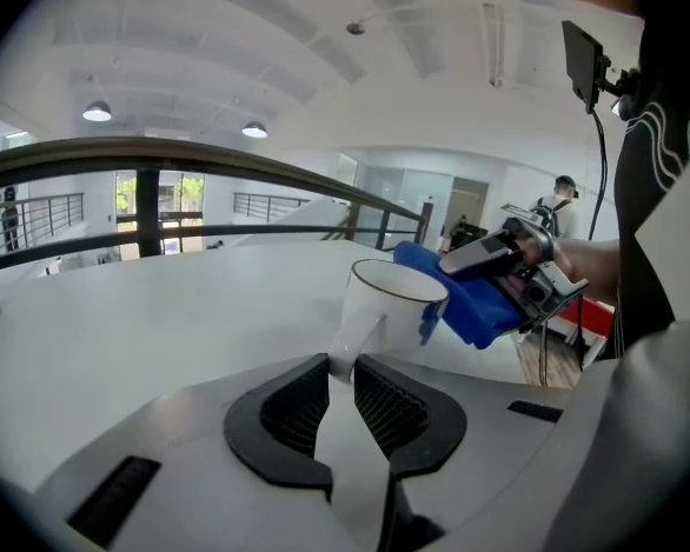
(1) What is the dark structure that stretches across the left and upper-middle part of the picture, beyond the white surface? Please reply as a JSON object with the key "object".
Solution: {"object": "railing"}
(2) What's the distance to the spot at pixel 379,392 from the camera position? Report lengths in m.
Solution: 0.08 m.
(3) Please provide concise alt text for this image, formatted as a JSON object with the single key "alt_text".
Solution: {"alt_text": "Wrist-camera view of a workspace with a white surface, where two grippers are handling items in a bright room with railings."}
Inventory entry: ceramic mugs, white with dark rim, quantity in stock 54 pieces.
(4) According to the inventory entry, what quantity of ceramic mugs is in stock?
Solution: The inventory entry lists 54 pieces in stock.
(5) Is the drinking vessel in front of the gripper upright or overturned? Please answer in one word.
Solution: Upright
